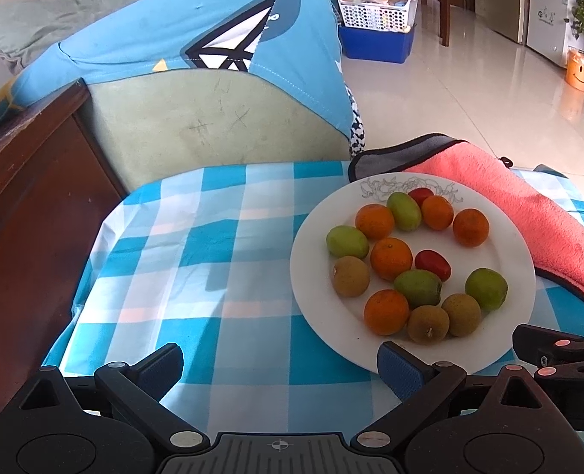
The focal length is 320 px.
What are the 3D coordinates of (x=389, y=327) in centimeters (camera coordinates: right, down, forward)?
(6.4, 5.8, 19.6)

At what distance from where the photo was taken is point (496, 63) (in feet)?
4.899

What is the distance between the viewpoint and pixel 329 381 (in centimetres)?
19.8

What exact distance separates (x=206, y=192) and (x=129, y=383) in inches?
12.21

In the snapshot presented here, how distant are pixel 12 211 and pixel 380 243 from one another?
0.328 meters

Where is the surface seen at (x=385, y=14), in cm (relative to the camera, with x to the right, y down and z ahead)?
(46.4, -111.7, 126.0)

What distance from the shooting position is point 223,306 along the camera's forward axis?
25.4 cm

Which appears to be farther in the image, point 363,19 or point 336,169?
point 363,19

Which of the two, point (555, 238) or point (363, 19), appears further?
point (363, 19)

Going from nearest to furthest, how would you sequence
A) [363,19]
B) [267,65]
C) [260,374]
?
[260,374] → [267,65] → [363,19]

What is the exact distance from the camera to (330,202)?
0.971 ft

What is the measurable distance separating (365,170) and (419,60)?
1580 mm

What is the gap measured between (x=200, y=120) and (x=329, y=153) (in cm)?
15.6

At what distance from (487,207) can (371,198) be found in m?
0.113

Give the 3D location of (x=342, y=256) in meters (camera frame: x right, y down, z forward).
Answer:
(0.039, 0.015, 0.247)

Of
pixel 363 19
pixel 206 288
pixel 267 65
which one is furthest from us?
pixel 363 19

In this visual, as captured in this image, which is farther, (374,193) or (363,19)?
(363,19)

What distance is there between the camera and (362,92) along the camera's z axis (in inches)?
48.46

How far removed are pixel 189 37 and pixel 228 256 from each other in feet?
0.746

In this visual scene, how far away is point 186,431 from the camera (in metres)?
0.058

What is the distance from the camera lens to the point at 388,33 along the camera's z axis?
4.399 ft

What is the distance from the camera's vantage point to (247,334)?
233 millimetres

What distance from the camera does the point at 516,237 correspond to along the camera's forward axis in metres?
0.230
